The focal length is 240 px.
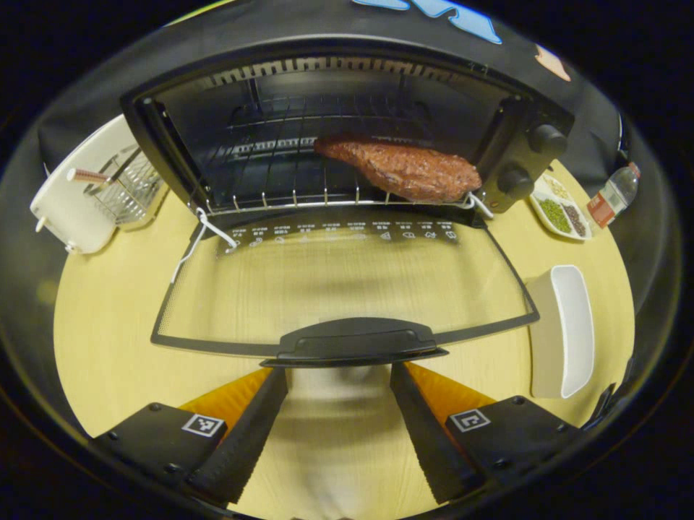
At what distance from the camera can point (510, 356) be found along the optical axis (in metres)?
0.17

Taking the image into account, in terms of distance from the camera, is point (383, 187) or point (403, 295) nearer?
point (383, 187)

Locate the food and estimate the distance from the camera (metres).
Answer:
(403, 169), 0.159 metres

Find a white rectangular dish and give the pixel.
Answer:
(562,329)

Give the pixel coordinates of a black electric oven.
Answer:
(519, 154)

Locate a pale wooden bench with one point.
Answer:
[108, 346]

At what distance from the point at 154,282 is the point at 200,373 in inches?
5.22

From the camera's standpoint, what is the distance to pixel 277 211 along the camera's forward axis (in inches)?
8.82

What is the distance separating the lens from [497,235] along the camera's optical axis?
233mm

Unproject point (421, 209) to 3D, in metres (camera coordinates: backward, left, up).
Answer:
(-0.236, -0.081, 0.063)

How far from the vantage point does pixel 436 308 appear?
191 millimetres

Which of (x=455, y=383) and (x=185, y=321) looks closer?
(x=455, y=383)

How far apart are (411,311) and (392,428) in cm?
11.8

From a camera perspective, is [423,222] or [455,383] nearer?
[455,383]

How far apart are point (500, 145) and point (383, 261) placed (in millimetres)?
165

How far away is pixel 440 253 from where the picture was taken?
219 mm

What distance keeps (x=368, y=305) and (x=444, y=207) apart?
149 millimetres

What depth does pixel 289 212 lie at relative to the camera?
230 mm

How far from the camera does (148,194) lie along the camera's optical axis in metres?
0.23

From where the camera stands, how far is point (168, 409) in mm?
55

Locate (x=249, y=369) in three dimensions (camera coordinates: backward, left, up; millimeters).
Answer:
(-162, 81, -105)
